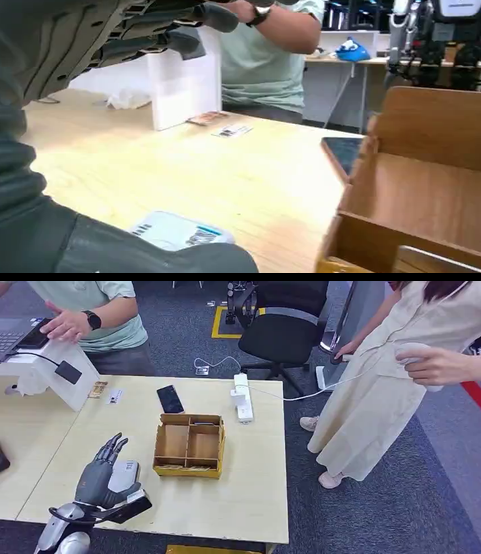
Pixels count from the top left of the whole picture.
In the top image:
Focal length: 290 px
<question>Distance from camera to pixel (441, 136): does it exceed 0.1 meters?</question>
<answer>Yes.</answer>
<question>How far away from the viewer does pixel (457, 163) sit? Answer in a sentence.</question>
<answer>From the lens, pixel (457, 163) is about 0.240 meters away.</answer>
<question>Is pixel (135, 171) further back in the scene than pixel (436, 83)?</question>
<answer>No.</answer>
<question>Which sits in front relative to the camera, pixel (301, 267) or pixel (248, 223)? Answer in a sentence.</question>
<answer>The nearer to the camera, of pixel (301, 267) and pixel (248, 223), is pixel (301, 267).</answer>
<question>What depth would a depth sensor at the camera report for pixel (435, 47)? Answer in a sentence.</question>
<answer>Pixel (435, 47) appears at a camera distance of 1.696 meters.</answer>
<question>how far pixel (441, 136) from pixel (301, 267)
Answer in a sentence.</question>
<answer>The Euclidean distance from pixel (441, 136) to pixel (301, 267) measures 0.153 meters.</answer>
